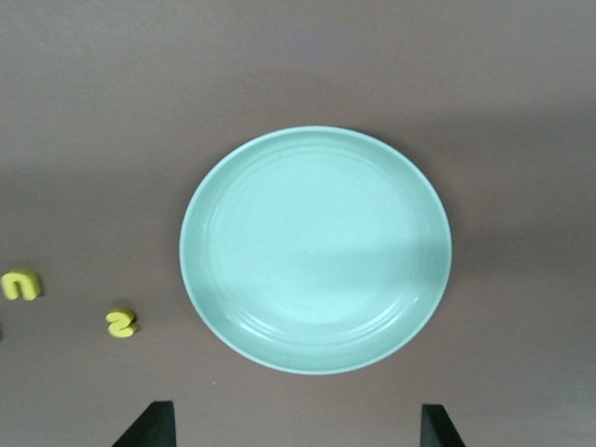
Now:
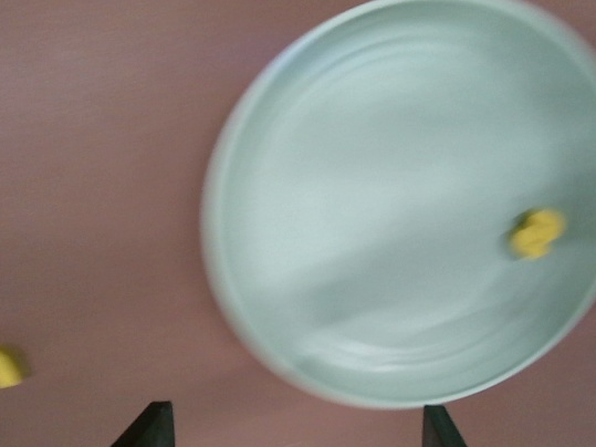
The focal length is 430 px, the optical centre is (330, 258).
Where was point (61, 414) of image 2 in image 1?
[59, 325]
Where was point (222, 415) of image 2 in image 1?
[171, 351]
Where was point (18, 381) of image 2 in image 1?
[35, 297]
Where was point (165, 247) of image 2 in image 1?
[153, 230]
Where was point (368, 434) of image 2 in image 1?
[271, 387]
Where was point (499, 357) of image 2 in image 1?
[364, 353]
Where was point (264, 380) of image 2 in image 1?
[204, 333]
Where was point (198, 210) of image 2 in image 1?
[180, 212]
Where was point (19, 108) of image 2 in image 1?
[77, 125]
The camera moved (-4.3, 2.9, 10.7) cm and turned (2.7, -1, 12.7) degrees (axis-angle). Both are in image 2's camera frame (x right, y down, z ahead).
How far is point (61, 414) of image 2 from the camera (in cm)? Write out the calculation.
Match in image 1: (59, 325)
Lens distortion: small
Without the rotation = (59, 325) rotated by (-2.7, 1, -12.7) degrees = (90, 402)
Shift in x = 90 − 61 = 29 px
Pixels from centre = 90 − 330 = -240 px
Depth = (focal length × move right − pixels from centre × move ahead) / shift = (430 × (-4.3) − (-240) × 10.7) / 29 = (-1849 − (-2568)) / 29 = 719 / 29 = 24.8 cm
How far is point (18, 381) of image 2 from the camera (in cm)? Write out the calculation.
Match in image 1: (35, 297)
Lens distortion: small
Without the rotation = (35, 297) rotated by (-2.7, 1, -12.7) degrees = (61, 380)
Shift in x = 61 − 18 = 43 px
Pixels from centre = 61 − 330 = -269 px
Depth = (focal length × move right − pixels from centre × move ahead) / shift = (430 × (-4.3) − (-269) × 10.7) / 43 = (-1849 − (-2878.3)) / 43 = 1029.3 / 43 = 23.9 cm
